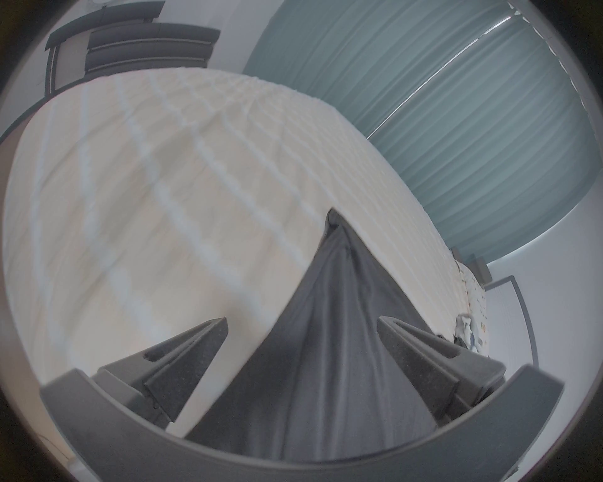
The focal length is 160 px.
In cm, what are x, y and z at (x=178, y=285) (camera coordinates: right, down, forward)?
(-9.9, 3.6, 11.1)

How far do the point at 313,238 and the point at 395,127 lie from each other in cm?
144.1

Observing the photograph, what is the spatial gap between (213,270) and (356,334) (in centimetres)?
17.5

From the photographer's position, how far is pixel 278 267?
0.556 ft

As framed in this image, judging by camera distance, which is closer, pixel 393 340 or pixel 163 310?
pixel 393 340

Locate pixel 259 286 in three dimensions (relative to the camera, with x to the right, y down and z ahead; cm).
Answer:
(-3.9, 4.3, 14.9)

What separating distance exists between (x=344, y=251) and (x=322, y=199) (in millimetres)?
101

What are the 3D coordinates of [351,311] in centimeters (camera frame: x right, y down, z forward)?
(6.2, 8.7, 18.9)

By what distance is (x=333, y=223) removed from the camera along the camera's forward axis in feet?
0.812

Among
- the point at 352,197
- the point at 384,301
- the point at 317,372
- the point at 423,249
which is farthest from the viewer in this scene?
the point at 423,249

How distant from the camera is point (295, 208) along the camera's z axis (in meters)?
0.226

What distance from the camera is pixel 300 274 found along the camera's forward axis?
0.180 metres

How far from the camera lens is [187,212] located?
0.456 ft

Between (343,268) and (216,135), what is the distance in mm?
271

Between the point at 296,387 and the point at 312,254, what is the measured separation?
0.145 meters

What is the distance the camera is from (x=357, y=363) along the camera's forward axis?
159 millimetres

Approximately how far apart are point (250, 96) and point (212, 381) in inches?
21.64

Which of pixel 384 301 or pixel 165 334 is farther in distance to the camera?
pixel 384 301

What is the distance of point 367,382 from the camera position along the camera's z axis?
154 millimetres

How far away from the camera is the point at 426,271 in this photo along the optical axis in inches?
17.61

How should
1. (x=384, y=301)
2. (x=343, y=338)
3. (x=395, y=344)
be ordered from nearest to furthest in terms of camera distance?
(x=395, y=344)
(x=343, y=338)
(x=384, y=301)

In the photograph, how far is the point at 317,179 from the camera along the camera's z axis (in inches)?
11.79
